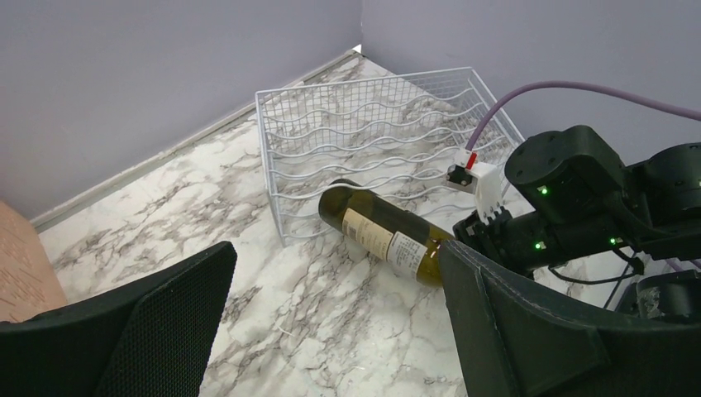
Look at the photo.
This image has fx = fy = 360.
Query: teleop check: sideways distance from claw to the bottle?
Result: 6.6 centimetres to the right.
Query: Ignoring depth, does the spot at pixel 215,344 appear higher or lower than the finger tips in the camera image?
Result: Lower.
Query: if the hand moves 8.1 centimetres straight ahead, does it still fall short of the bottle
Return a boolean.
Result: True
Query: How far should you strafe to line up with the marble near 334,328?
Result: 1.9 centimetres to the left.
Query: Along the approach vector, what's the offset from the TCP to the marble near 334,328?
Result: 10.2 centimetres.
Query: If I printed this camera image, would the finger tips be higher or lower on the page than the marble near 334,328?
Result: Higher.
